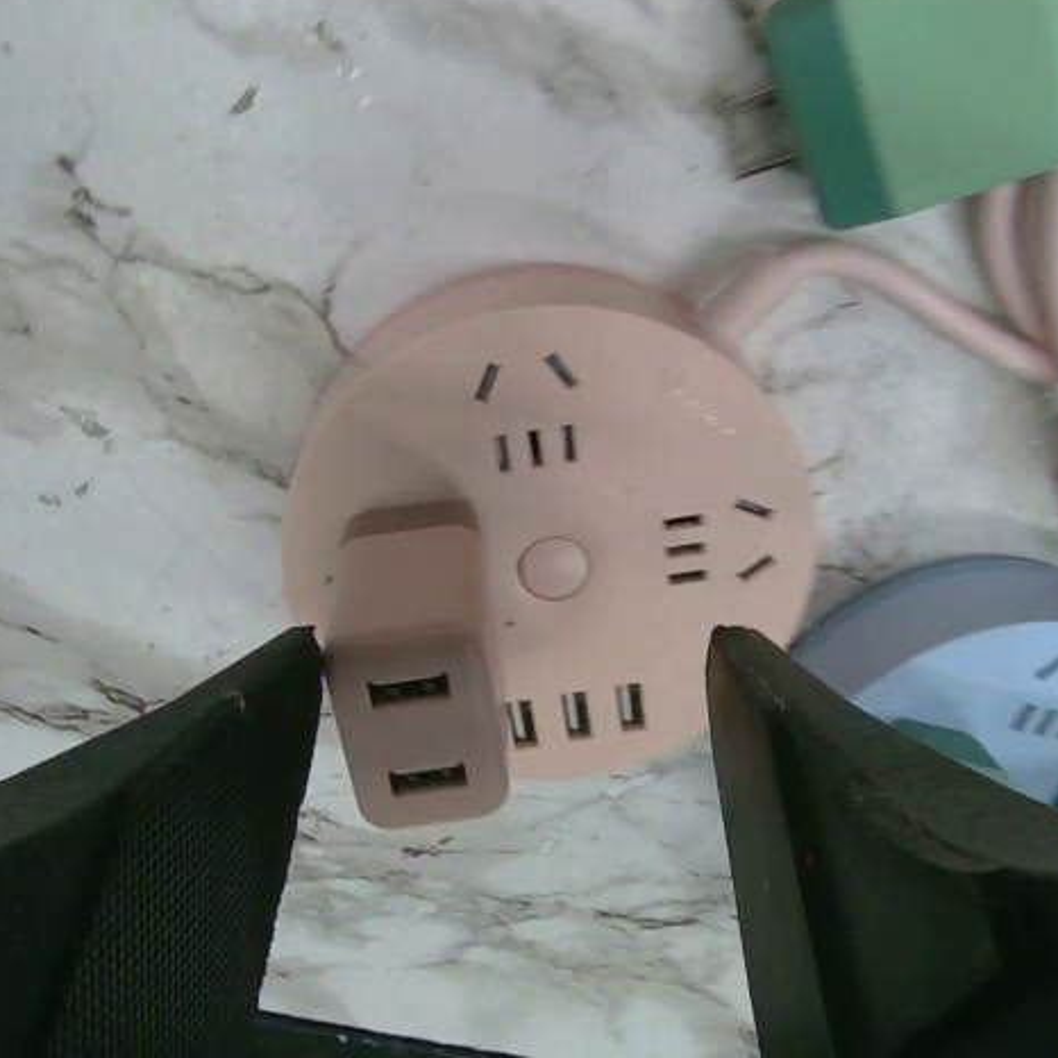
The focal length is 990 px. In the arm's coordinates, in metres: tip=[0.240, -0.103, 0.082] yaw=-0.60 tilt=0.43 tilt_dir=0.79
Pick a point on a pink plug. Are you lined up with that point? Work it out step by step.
Pink plug: at (412, 675)
Spot straight below the gripper: (504, 515)
Offset right in the image ~ -0.016 m
Offset up in the image ~ -0.005 m
Image right, in the arm's axes = (cos(yaw), sin(yaw)) = (cos(-0.60), sin(-0.60)) = (0.825, -0.565)
Image up, in the arm's axes = (-sin(yaw), cos(yaw)) = (0.565, 0.825)
Move = offset right * image right + offset up * image up = -0.016 * (0.825, -0.565) + (-0.005) * (0.565, 0.825) = (-0.016, 0.005) m
Target = tip + move = (0.240, -0.103) + (-0.016, 0.005) = (0.224, -0.098) m
Distance to move = sqrt((-0.016)**2 + 0.005**2) = 0.017 m
Lined up (within 0.02 m)? 0.017 < 0.02, so yes
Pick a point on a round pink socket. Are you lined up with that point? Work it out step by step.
Round pink socket: at (593, 491)
Spot straight below the gripper: (504, 515)
Offset right in the image ~ 0.017 m
Offset up in the image ~ 0.005 m
Image right, in the arm's axes = (cos(yaw), sin(yaw)) = (cos(-0.60), sin(-0.60)) = (0.825, -0.565)
Image up, in the arm's axes = (-sin(yaw), cos(yaw)) = (0.565, 0.825)
Move = offset right * image right + offset up * image up = 0.017 * (0.825, -0.565) + 0.005 * (0.565, 0.825) = (0.017, -0.005) m
Target = tip + move = (0.240, -0.103) + (0.017, -0.005) = (0.257, -0.108) m
Distance to move = sqrt(0.017**2 + (-0.005)**2) = 0.018 m
Lined up (within 0.02 m)? 0.018 < 0.02, so yes
